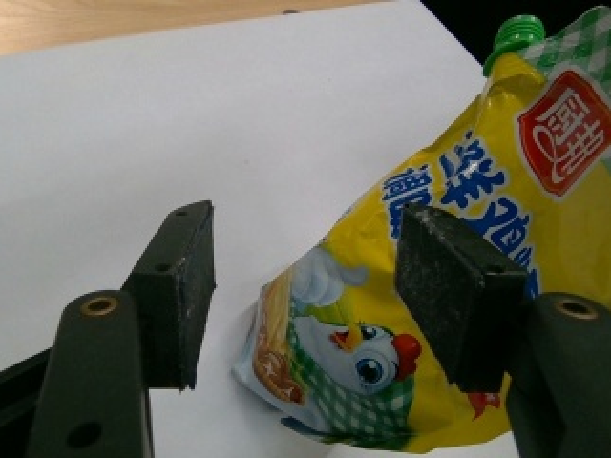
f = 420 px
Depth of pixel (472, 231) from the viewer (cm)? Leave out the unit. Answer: 9.3
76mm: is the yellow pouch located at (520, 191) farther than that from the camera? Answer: yep
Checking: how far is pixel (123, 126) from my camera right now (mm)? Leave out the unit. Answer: 260
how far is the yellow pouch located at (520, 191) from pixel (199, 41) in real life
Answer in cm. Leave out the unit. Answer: 28.9
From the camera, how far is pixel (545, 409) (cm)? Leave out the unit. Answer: 6.7
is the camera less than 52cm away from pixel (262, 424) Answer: yep
